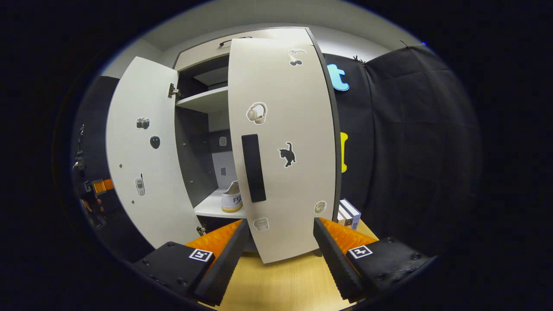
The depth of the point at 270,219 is 34.3cm.
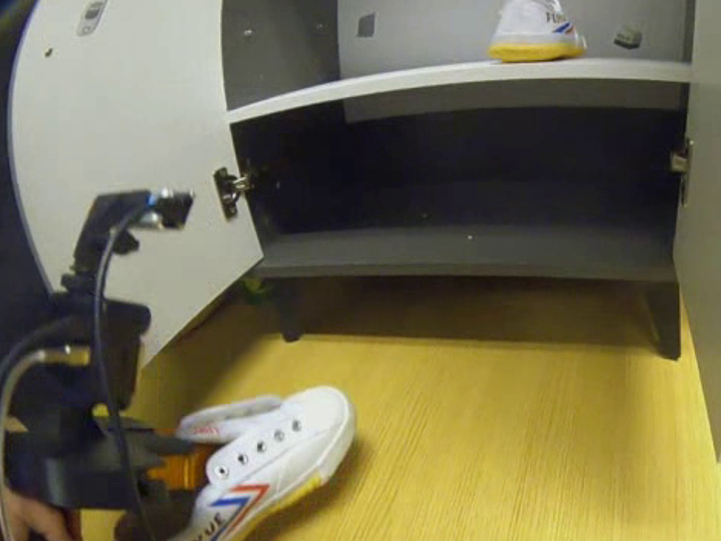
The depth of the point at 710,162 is 24.1cm.
